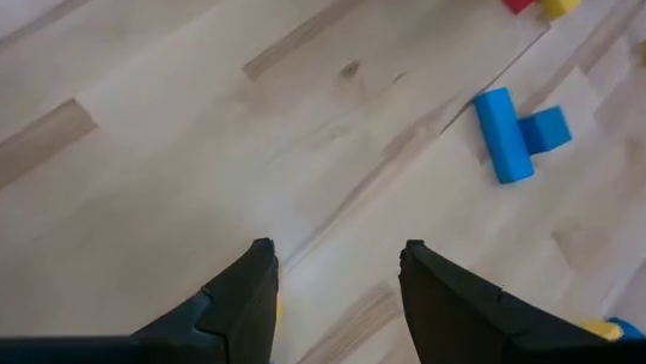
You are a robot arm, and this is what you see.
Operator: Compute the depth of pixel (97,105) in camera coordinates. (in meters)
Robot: About 0.232 m
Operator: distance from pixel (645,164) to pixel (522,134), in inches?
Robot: About 6.6 in
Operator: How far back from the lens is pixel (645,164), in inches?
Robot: About 15.3 in
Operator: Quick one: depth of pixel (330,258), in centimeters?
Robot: About 27.0 cm
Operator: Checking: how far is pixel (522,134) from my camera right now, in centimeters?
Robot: About 32.4 cm
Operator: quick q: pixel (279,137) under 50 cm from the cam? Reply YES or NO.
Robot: YES
